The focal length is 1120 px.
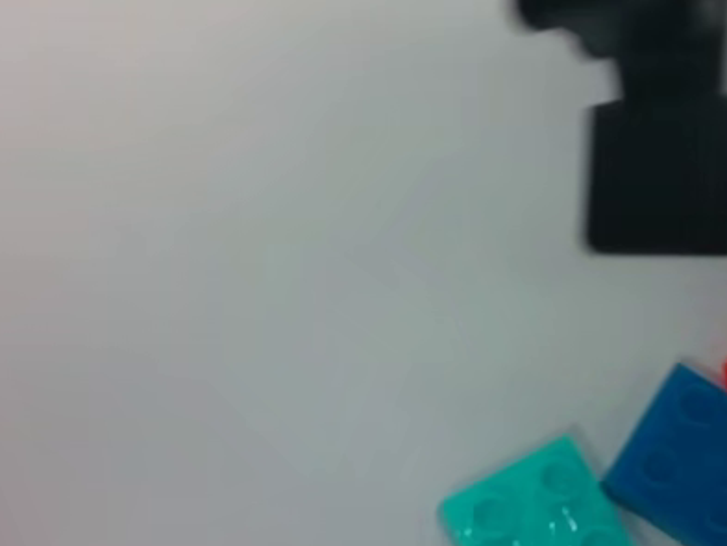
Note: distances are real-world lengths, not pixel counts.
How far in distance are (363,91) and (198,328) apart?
0.225 feet

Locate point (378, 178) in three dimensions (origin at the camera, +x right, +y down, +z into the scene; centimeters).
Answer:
(0.3, -2.1, 25.7)

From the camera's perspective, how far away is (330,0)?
275 millimetres

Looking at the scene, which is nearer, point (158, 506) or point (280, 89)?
point (158, 506)

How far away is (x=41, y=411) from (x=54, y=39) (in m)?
0.088

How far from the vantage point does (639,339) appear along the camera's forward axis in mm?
245

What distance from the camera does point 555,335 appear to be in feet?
0.802

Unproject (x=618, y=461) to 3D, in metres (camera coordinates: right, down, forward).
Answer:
(0.052, 0.039, 0.225)

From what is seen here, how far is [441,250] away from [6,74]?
105mm

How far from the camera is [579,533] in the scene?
0.218m

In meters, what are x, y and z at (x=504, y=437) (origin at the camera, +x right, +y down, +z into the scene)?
(0.030, 0.035, 0.236)

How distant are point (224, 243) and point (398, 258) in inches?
1.50

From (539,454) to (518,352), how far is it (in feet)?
0.088

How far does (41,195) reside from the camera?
9.96 inches

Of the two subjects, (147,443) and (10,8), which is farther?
(10,8)

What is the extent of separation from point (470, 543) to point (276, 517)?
4.0 centimetres

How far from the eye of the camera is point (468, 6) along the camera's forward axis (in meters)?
0.276

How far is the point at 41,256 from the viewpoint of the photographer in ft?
0.813

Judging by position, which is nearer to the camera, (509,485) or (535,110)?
(509,485)

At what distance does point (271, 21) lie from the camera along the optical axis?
27.2 centimetres

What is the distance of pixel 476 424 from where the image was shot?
23.6 centimetres
